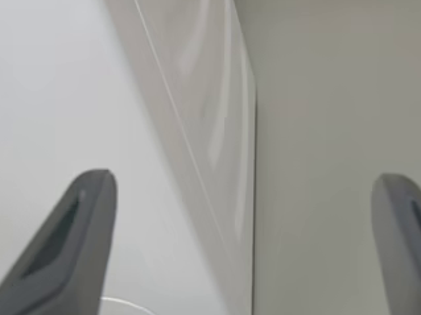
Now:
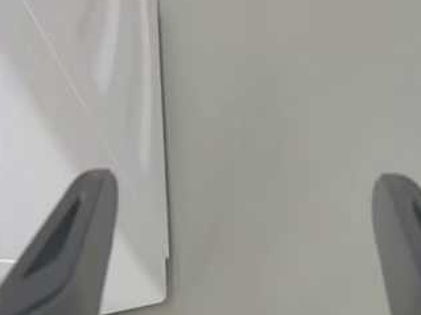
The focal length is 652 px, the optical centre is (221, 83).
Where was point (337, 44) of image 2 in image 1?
[417, 147]
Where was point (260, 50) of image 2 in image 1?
[346, 146]
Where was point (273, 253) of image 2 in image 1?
out of view
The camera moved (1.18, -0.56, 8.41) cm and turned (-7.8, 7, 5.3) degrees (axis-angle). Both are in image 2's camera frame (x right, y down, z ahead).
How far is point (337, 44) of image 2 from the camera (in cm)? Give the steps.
Match in image 1: (417, 147)
Lens distortion: small
With the camera's turn undone = (417, 147) rotated by (7.8, -7, -5.3) degrees = (333, 43)
Parallax in x = 333 − 337 = -4 px, too small to triangulate
Estimated depth ≈ 61.9 cm
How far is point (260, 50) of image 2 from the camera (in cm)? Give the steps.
Match in image 1: (346, 146)
Lens distortion: small
With the camera's turn undone = (346, 146) rotated by (7.8, -7, -5.3) degrees = (266, 49)
Parallax in x = 266 − 260 = 6 px, too small to triangulate
Estimated depth ≈ 63.9 cm
